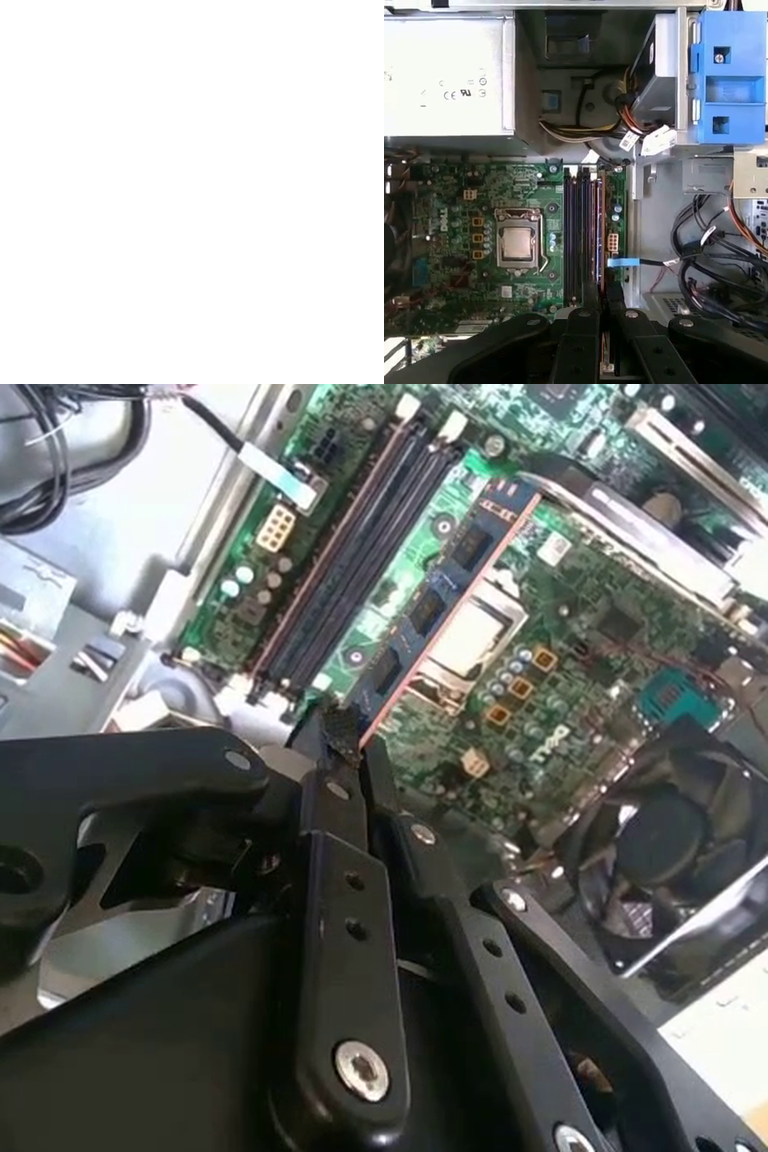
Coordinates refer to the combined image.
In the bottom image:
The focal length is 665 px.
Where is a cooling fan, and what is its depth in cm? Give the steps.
Pixel: (686, 837)
Edges: (595, 926), (746, 769)
Apparent size = √((746 - 595)² + (926 - 769)²) = 218 px
Physical size ≈ 9.0 cm
Distance from the camera = focal length × physical size / apparent size = 665 × 9.0 / 218 = 27.5 cm
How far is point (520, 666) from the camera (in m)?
0.34
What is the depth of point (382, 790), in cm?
13.8
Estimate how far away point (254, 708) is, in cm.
36.6
